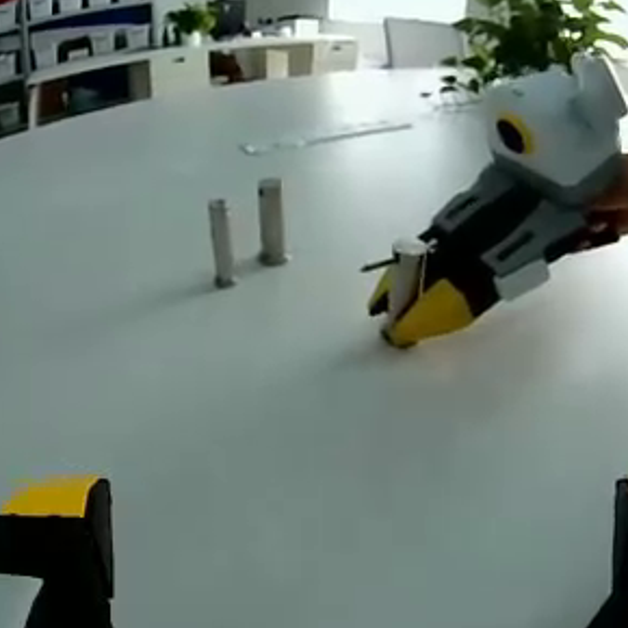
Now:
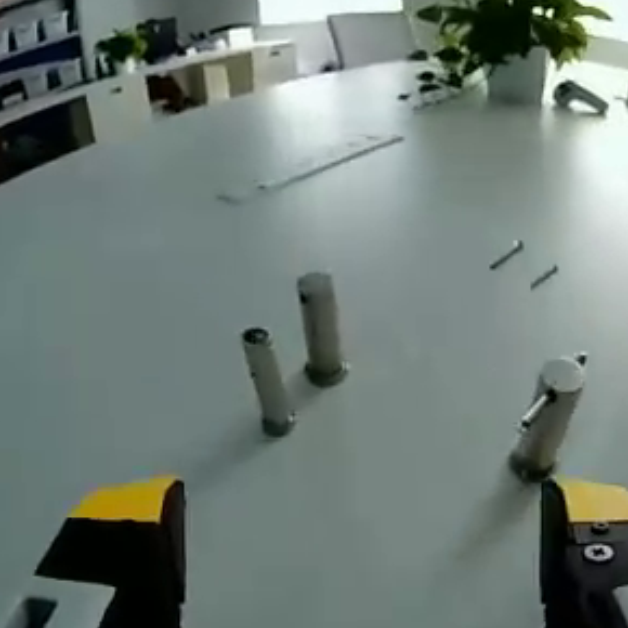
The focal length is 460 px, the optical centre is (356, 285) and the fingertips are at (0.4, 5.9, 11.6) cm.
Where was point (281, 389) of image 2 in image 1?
[230, 251]
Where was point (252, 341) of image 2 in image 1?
[214, 209]
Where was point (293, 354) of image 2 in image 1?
[249, 239]
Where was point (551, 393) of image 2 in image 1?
[396, 256]
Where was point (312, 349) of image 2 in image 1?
[263, 236]
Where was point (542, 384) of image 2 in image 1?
[394, 251]
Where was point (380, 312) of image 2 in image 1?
[335, 241]
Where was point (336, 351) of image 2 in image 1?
[280, 242]
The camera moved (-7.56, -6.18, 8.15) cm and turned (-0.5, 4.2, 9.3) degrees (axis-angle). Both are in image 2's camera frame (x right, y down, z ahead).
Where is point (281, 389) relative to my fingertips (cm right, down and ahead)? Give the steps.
Match in image 1: (230, 251)
Lens distortion: small
With the camera's turn undone = (230, 251) rotated by (0.5, -4.2, -9.3) degrees = (189, 270)
Disparity in y = 270 - 389 = -119 px
Pixels from centre = 270 - 285 = -15 px
Depth = (focal length × move down - pixels from centre × move ahead) / disparity = (460 × (-6.18) - (-15) × 8.15) / (-119) = (-2842.8 - (-122.25)) / (-119) = -2720.55 / (-119) = 22.9 cm
Right of the camera = (x - centre x) × depth / focal length = (281 - 356) × 22.9 / 460 = -3.7 cm
Down from the camera = (y - centre y) × depth / focal length = (389 - 285) × 22.9 / 460 = 5.2 cm
From the fingertips = (right, down, depth) - fingertips = (-3.7, 5.2, 22.9) - (0.4, 5.9, 11.6) = (-4.1, -0.7, 11.3) cm
Is that point where the fingertips would close? no
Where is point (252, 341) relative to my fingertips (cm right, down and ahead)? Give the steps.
Match in image 1: (214, 209)
Lens distortion: small
With the camera's turn undone = (214, 209) rotated by (0.5, -4.2, -9.3) degrees = (165, 230)
Disparity in y = 230 - 341 = -111 px
Pixels from centre = 230 - 285 = -55 px
Depth = (focal length × move down - pixels from centre × move ahead) / disparity = (460 × (-6.18) - (-55) × 8.15) / (-111) = (-2842.8 - (-448.25)) / (-111) = -2394.55 / (-111) = 21.6 cm
Right of the camera = (x - centre x) × depth / focal length = (252 - 356) × 21.6 / 460 = -4.9 cm
Down from the camera = (y - centre y) × depth / focal length = (341 - 285) × 21.6 / 460 = 2.6 cm
From the fingertips = (right, down, depth) - fingertips = (-4.9, 2.6, 21.6) - (0.4, 5.9, 11.6) = (-5.3, -3.3, 10.0) cm
Is that point where the fingertips would close? no
